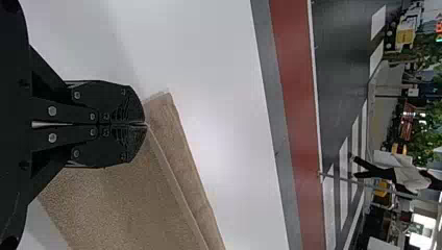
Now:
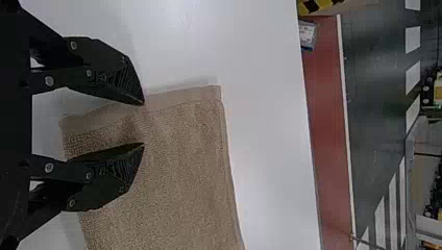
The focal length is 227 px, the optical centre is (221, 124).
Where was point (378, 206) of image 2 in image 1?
[343, 145]
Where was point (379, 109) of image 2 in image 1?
[345, 56]
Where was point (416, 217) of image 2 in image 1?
[374, 151]
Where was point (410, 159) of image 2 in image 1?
[371, 102]
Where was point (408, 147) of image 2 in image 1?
[370, 90]
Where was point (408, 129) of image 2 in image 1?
[371, 74]
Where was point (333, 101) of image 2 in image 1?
[300, 48]
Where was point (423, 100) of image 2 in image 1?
[386, 45]
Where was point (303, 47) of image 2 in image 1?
out of view
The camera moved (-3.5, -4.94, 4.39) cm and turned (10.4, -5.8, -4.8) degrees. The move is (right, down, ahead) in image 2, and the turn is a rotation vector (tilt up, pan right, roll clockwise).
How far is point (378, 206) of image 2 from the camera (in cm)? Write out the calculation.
Match in image 1: (343, 145)
Lens distortion: small
Without the rotation = (343, 145) rotated by (-10.4, 5.8, 4.8) degrees = (376, 203)
Disparity in y = 203 - 206 = -3 px, too small to triangulate
Depth ≈ 401.3 cm
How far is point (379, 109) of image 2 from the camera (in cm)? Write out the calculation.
Match in image 1: (345, 56)
Lens distortion: small
Without the rotation = (345, 56) rotated by (-10.4, 5.8, 4.8) degrees = (376, 108)
Disparity in x = 376 - 379 = -3 px, too small to triangulate
Depth ≈ 380.9 cm
